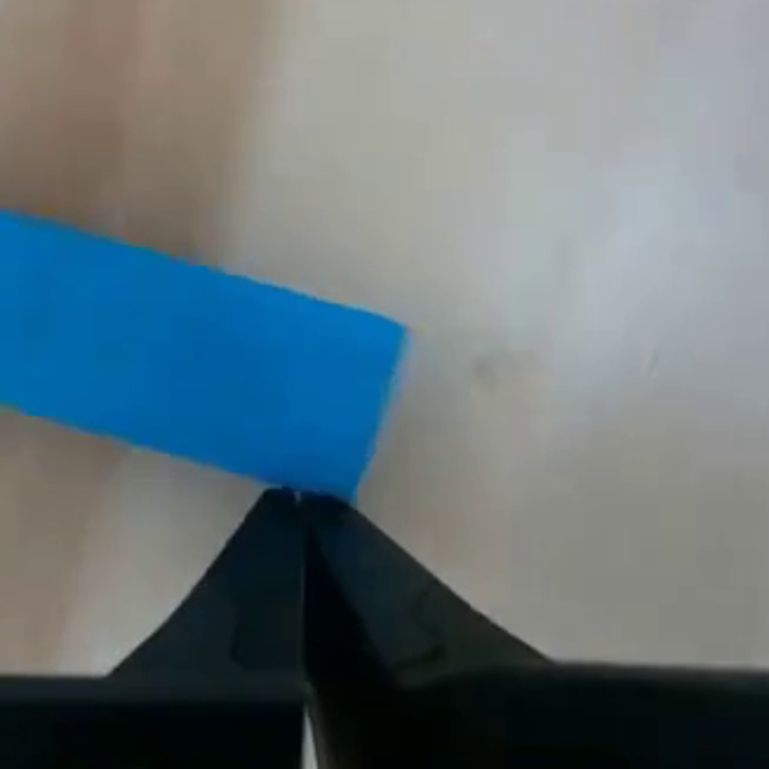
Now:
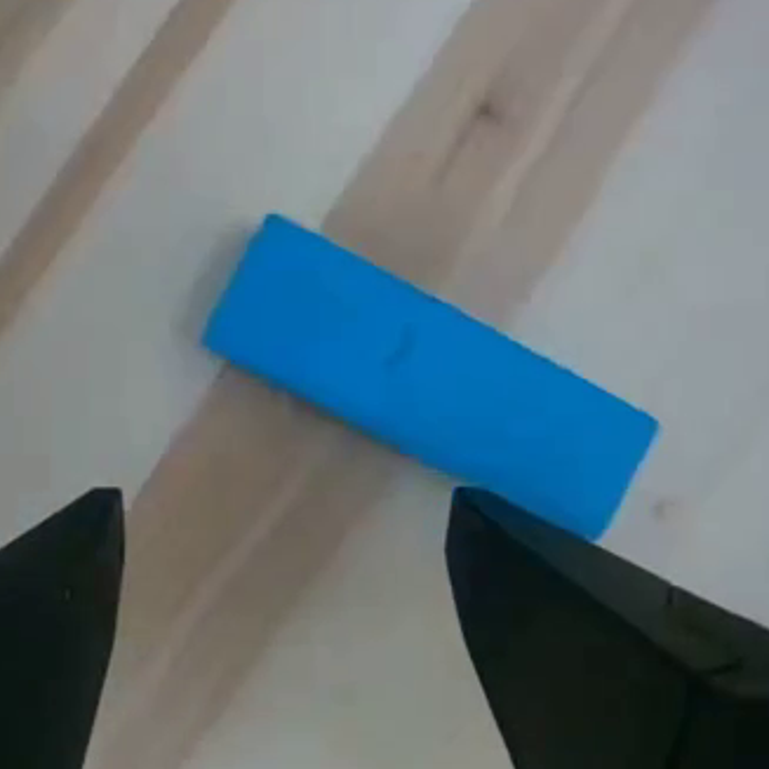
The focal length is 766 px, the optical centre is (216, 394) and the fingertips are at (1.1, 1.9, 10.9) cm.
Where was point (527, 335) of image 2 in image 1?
[241, 229]
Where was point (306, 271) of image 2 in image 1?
out of view
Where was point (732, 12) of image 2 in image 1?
out of view
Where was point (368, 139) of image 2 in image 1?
out of view
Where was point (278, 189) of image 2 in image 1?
out of view
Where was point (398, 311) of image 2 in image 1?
[24, 263]
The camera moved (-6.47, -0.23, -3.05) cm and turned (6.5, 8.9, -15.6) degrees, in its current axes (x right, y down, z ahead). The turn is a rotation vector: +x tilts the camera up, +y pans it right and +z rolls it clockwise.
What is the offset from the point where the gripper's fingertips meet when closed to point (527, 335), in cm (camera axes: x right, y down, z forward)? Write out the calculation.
Match in image 1: (241, 229)
Lens distortion: small
Without the rotation = (241, 229) rotated by (-6.5, -8.9, 15.6) degrees = (155, 313)
Shift in x = 155 - 527 = -372 px
Pixels from centre = 155 - 216 = -61 px
Depth = (focal length · move right - pixels from centre · move ahead) / shift = (766 · (-6.47) - (-61) · (-3.05)) / (-372) = (-4956.02 - 186.05) / (-372) = -5142.07 / (-372) = 13.8 cm
Right of the camera = (x - centre x) · depth / focal length = (527 - 216) · 13.8 / 766 = 5.6 cm
Down from the camera = (y - centre y) · depth / focal length = (335 - 394) · 13.8 / 766 = -1.1 cm
Offset = (right, down, depth) - fingertips = (5.6, -1.1, 13.8) - (1.1, 1.9, 10.9) = (4.5, -3.0, 2.9) cm
Would the fingertips close on that exact spot? no
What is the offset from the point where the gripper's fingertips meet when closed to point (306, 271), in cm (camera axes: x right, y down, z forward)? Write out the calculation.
Match in image 1: out of view, so can't triangulate
Depth ≈ 12.4 cm
Right of the camera = (x - centre x) · depth / focal length = (306 - 216) · 12.4 / 766 = 1.5 cm
Down from the camera = (y - centre y) · depth / focal length = (271 - 394) · 12.4 / 766 = -2.0 cm
Offset = (right, down, depth) - fingertips = (1.5, -2.0, 12.4) - (1.1, 1.9, 10.9) = (0.4, -3.9, 1.5) cm
Would the fingertips close on that exact spot? no
